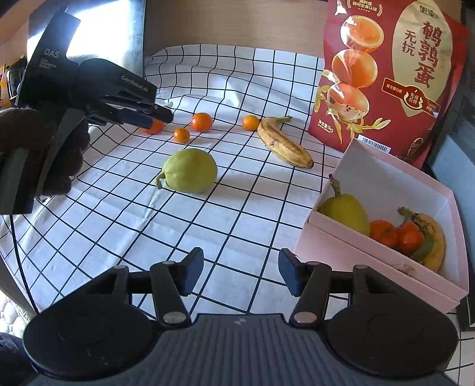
A person stands in front of the camera, facing it. Which of their hands, right or left, is nearer to the pink box at 383,183?

left

A lid slides in horizontally and hides the banana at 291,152 only after hiding the green pear-like fruit at 190,170. From which side of the image does it enter: left or right?

left

A hand sweeping in sideways from the right side of the frame would come level with which one first, the banana or the green pear-like fruit at 190,170?

the banana

Which way should the pink box at 383,183 be pushed to move it toward the middle of the photo, right or left?

left

